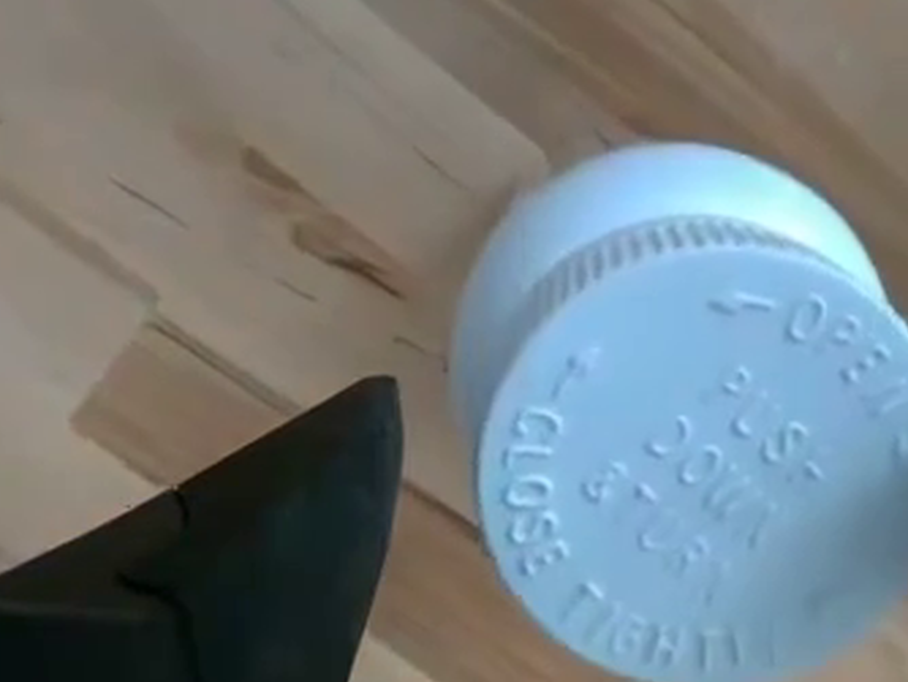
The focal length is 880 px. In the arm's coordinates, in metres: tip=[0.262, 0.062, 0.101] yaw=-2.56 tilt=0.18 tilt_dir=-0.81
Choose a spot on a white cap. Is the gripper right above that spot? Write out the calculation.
White cap: pixel (694, 384)
Going straight down, the gripper lands at: (666, 409)
Gap right in the image ≈ 0.002 m
Gap up in the image ≈ 0.010 m
Image right, in the arm's axes = (cos(yaw), sin(yaw)) = (cos(-2.56), sin(-2.56)) = (-0.836, -0.549)
Image up, in the arm's axes = (-sin(yaw), cos(yaw)) = (0.549, -0.836)
Move = gap right * image right + gap up * image up = 0.002 * (-0.836, -0.549) + 0.010 * (0.549, -0.836) = (0.004, -0.009) m
New position = tip + move = (0.262, 0.062) + (0.004, -0.009) = (0.266, 0.053) m
Length of the move = sqrt(0.004^2 + (-0.009)^2) = 0.010 m
Lined up (within 0.02 m)? 0.010 < 0.02, so yes
